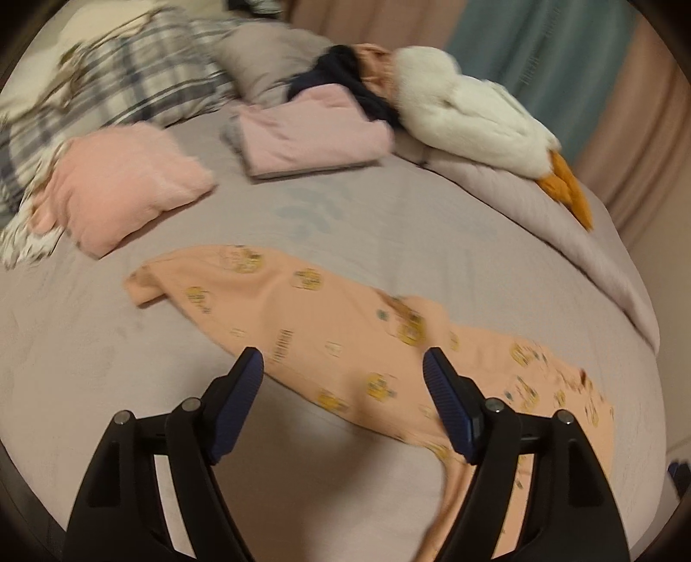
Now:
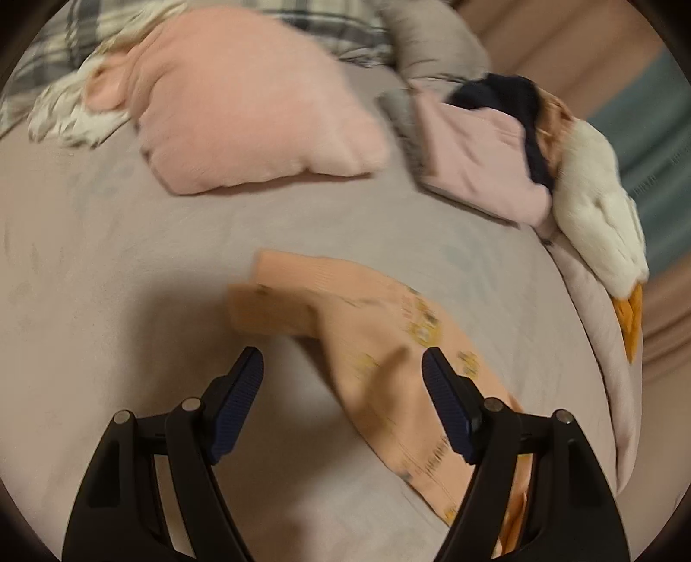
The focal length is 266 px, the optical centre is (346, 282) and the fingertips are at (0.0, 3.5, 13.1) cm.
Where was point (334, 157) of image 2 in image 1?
[172, 196]
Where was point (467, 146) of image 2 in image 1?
[278, 132]
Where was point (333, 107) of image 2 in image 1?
[158, 168]
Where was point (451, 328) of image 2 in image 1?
[282, 257]
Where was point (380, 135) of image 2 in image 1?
[200, 165]
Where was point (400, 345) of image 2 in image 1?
[229, 280]
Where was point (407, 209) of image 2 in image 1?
[243, 199]
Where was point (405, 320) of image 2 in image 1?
[233, 264]
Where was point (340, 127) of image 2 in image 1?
[167, 177]
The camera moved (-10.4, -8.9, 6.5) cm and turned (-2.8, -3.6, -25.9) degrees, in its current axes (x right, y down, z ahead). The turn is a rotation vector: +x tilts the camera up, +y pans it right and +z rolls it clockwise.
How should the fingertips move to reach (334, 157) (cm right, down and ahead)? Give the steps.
Same point in image 1: (172, 196)
Lens distortion: too large to triangulate
Estimated depth ≈ 16.4 cm
Right of the camera ≈ -0.8 cm
Down from the camera ≈ -8.4 cm
From the fingertips = (right, down, depth) - fingertips = (-0.8, -8.4, 16.4) - (0.0, 3.5, 13.1) = (-0.8, -11.9, 3.3) cm
Would closing now pinch that exact spot? no
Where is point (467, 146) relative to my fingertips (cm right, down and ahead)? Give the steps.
Same point in image 1: (278, 132)
Lens distortion: too large to triangulate
Estimated depth ≈ 24.2 cm
Right of the camera ≈ 13.2 cm
Down from the camera ≈ -15.0 cm
From the fingertips = (right, down, depth) - fingertips = (13.2, -15.0, 24.2) - (0.0, 3.5, 13.1) = (13.2, -18.5, 11.1) cm
Would closing now pinch that exact spot? no
